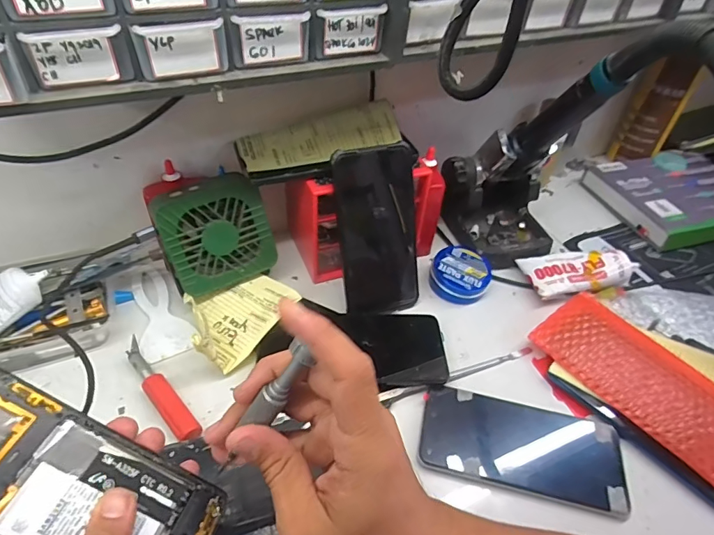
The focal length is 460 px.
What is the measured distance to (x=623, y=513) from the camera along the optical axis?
0.337 meters

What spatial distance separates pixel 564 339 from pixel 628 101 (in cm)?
43.8

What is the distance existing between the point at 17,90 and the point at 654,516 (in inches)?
19.70

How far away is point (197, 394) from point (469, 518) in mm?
240

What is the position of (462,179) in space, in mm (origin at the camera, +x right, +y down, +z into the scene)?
(116, -97, 504)

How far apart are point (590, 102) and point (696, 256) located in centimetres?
31.8

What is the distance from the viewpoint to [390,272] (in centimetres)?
44.9

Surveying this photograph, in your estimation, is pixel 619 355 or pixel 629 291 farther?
pixel 629 291

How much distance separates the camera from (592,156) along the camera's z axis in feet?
2.392

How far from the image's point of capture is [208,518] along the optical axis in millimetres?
273

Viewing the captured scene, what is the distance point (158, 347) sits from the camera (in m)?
0.420

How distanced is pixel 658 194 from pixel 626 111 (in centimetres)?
15.2

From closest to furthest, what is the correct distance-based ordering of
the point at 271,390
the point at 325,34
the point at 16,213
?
the point at 271,390 → the point at 325,34 → the point at 16,213

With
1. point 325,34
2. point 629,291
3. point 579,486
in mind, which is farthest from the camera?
point 629,291

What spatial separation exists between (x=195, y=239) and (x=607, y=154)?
638 millimetres

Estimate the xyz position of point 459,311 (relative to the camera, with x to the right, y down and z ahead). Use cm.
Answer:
(10.6, 4.5, 47.9)

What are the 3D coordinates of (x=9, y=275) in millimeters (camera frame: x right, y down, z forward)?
(-301, 7, 398)

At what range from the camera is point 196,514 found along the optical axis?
271mm

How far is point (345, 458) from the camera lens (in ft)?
0.729

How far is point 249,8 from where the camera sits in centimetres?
27.8

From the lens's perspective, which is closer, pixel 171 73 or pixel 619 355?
pixel 171 73

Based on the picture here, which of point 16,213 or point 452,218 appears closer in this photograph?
point 16,213

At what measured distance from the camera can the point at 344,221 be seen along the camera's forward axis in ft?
1.377
